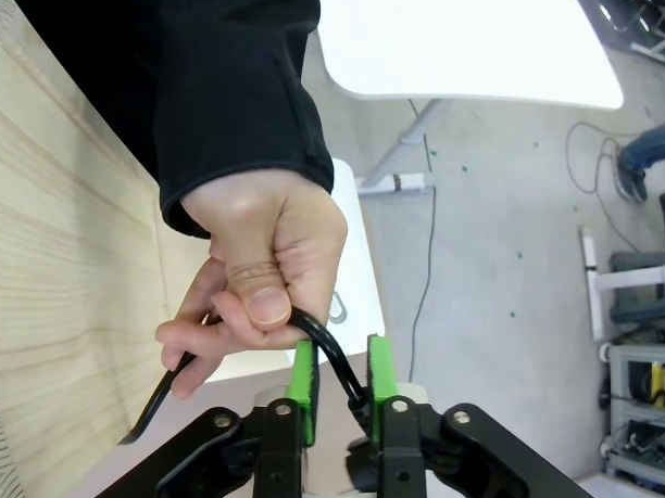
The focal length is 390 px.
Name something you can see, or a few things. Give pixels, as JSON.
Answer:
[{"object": "cable", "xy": [333, 356]}]

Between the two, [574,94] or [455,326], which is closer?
[574,94]

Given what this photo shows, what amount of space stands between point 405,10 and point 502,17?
19.1cm

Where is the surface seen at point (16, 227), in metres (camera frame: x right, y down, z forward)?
(-0.127, -0.010, 0.123)

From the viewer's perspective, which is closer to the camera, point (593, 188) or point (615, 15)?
point (593, 188)

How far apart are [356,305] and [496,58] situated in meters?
0.465

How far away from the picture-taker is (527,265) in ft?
4.877

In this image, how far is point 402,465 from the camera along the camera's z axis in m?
0.078

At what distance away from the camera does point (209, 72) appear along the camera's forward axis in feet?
0.559

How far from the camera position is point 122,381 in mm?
209

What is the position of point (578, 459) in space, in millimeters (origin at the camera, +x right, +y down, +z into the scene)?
(1154, 980, 1404)

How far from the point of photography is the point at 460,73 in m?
0.518

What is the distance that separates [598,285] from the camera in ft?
4.828

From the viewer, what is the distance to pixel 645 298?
4.879ft

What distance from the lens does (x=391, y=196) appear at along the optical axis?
1421 millimetres

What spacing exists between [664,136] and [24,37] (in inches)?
85.90

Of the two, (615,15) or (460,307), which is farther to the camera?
(615,15)

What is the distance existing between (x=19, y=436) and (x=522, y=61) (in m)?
0.725
